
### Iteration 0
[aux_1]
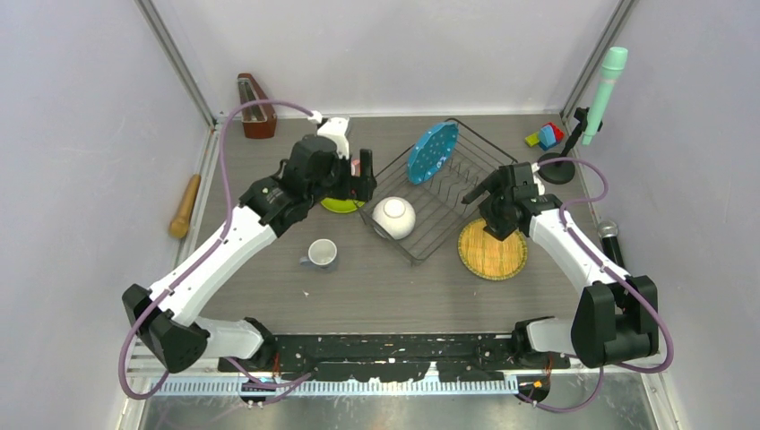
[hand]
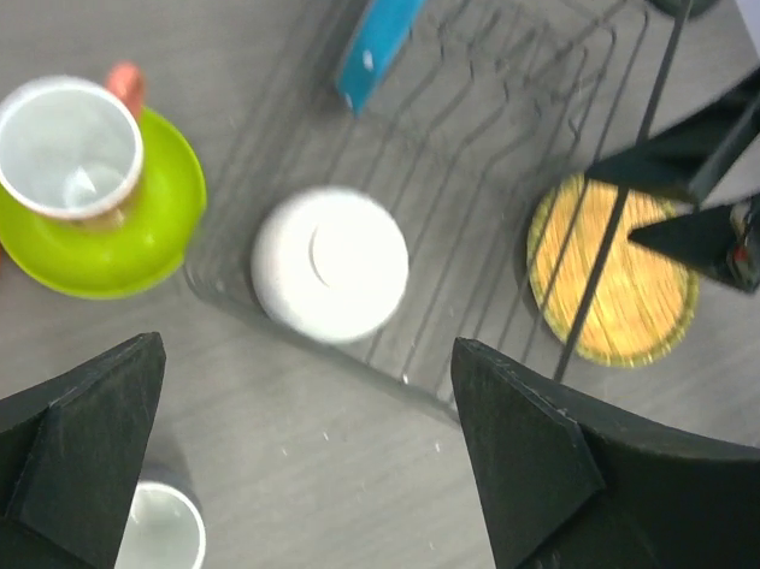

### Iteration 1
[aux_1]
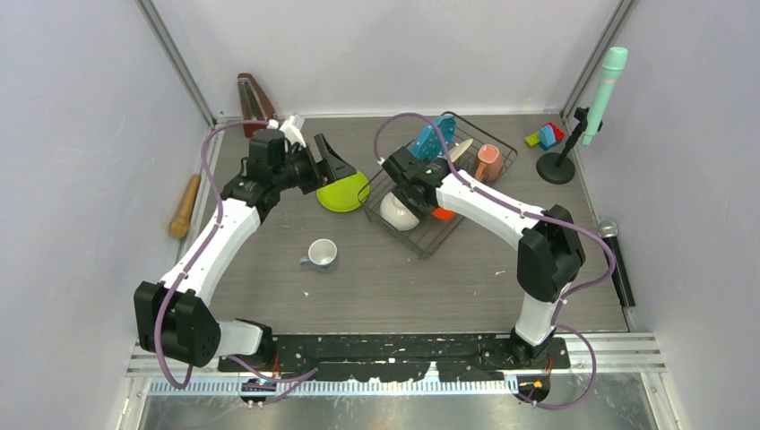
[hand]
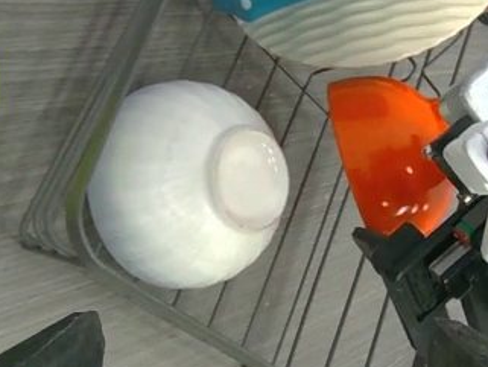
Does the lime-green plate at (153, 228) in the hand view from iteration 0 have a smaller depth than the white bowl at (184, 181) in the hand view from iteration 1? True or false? false
